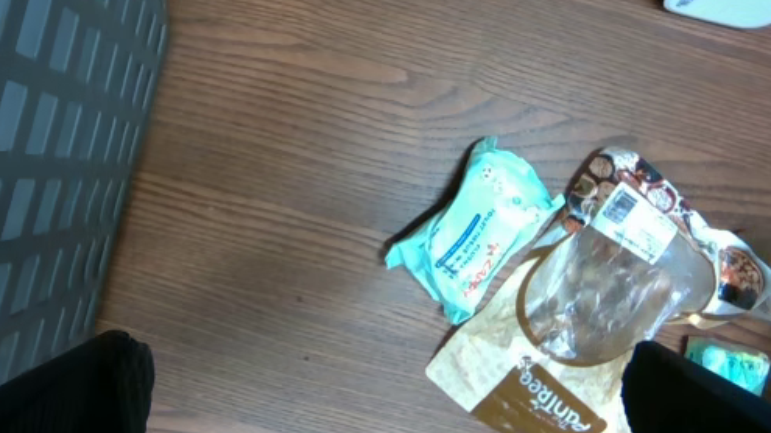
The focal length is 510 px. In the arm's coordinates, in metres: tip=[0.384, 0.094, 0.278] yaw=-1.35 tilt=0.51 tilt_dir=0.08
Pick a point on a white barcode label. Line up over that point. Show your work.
White barcode label: at (628, 220)
Going straight down, the gripper lands at: (352, 247)
Gap right in the image ≈ 0.195 m
Gap up in the image ≈ 0.022 m
Image right, in the arm's axes = (cos(yaw), sin(yaw)) = (cos(-1.35), sin(-1.35)) = (0.219, -0.976)
Image up, in the arm's axes = (-sin(yaw), cos(yaw)) = (0.976, 0.219)
Move = gap right * image right + gap up * image up = 0.195 * (0.219, -0.976) + 0.022 * (0.976, 0.219) = (0.064, -0.186) m
New position = tip + move = (0.384, 0.094) + (0.064, -0.186) = (0.448, -0.092) m
Length of the move = sqrt(0.064^2 + (-0.186)^2) = 0.197 m
Already lined up (within 0.02 m)? 0.197 >= 0.02, so no
